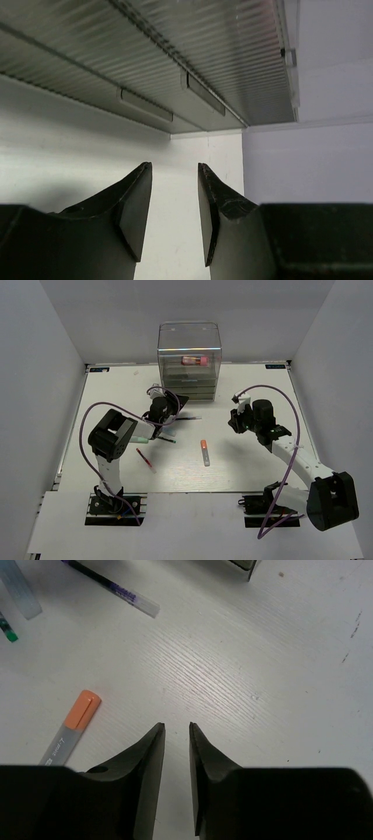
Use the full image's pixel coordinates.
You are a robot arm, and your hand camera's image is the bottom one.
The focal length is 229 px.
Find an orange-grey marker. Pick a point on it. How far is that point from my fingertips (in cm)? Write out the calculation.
Where the fingertips would meet: pixel (177, 728), depth ≈ 14.9 cm
Orange-grey marker: pixel (69, 732), depth ≈ 25.3 cm
Ahead = object depth - fingertip depth = 25.3 - 14.9 = 10.4 cm
Right of the fingertips ≈ -12.5 cm
Down from the fingertips ≈ 1.6 cm
Total distance = sqrt(ahead^2 + right^2 + down^2) = sqrt(10.4^2 + (-12.5)^2 + 1.6^2) = 16.3 cm
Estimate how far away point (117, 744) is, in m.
0.263
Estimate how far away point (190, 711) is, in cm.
26.5
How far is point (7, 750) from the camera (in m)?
0.265
